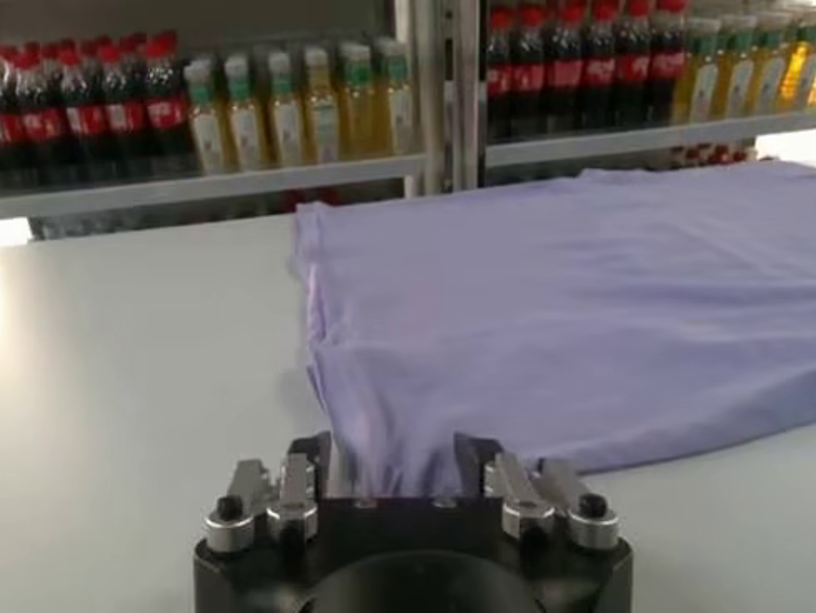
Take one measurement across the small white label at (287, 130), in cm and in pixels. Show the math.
Physical size: about 10.7 cm
Endpoints: (285, 105), (292, 165)
Apparent size = sqrt((292 - 285)^2 + (165 - 105)^2) = 60 px
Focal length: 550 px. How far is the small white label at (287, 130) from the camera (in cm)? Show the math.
Depth = focal length * physical size / apparent size = 550 * 10.7 / 60 = 98.1 cm
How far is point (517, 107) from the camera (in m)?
1.073
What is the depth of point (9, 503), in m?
0.231
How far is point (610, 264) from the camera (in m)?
0.394
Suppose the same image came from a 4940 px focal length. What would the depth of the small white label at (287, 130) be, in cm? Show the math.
Depth = focal length * physical size / apparent size = 4940 * 10.7 / 60 = 881.0 cm
